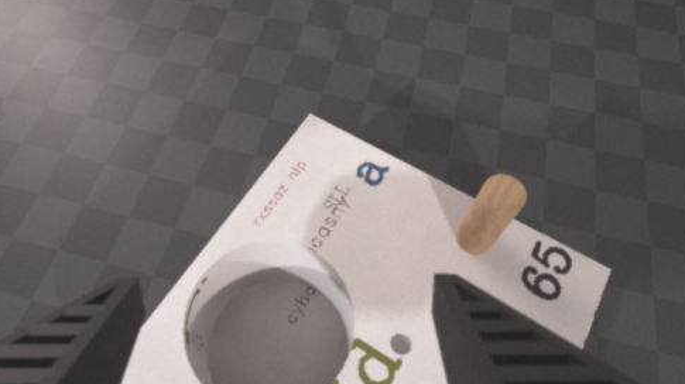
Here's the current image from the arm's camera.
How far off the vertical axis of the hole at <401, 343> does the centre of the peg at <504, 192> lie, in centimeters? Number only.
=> 4.3
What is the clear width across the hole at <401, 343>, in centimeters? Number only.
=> 0.7
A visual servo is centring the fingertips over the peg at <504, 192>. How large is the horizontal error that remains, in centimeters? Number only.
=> 6.7
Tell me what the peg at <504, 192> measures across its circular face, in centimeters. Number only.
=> 1.2
